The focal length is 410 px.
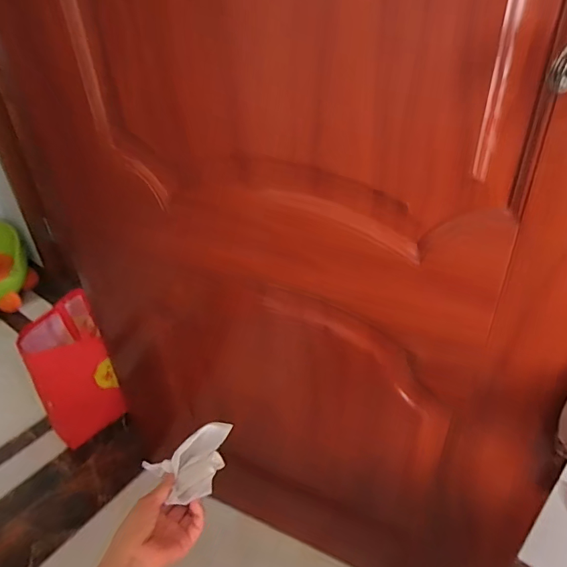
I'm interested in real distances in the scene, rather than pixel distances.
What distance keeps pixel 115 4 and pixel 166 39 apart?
0.064 m

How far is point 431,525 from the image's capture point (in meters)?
0.672

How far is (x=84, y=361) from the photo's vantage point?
3.411 ft

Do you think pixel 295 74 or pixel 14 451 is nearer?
pixel 295 74

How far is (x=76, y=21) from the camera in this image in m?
0.473

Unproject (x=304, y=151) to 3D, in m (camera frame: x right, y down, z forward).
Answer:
(0.025, -0.145, 0.435)

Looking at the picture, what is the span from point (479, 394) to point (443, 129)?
0.329 m

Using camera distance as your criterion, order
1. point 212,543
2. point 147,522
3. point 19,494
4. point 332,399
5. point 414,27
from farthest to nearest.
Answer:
point 19,494 → point 212,543 → point 332,399 → point 147,522 → point 414,27

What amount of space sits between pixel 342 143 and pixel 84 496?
3.252 ft

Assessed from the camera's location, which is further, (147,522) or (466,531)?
(466,531)

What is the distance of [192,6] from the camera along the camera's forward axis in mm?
405

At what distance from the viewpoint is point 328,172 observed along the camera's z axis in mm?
438

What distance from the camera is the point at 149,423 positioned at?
3.649 feet

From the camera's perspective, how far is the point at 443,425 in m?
0.551

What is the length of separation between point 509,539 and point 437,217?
0.511m

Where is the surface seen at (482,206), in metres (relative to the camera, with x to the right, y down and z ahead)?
(0.197, -0.077, 0.381)

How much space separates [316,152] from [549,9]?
233mm

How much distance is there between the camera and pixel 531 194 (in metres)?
0.348

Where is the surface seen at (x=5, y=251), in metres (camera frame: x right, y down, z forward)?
(-1.027, -0.128, 1.633)

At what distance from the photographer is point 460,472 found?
22.71 inches

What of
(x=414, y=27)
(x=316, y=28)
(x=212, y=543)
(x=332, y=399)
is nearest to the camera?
(x=414, y=27)

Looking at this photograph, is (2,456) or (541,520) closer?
(541,520)

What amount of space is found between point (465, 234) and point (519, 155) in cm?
9.3
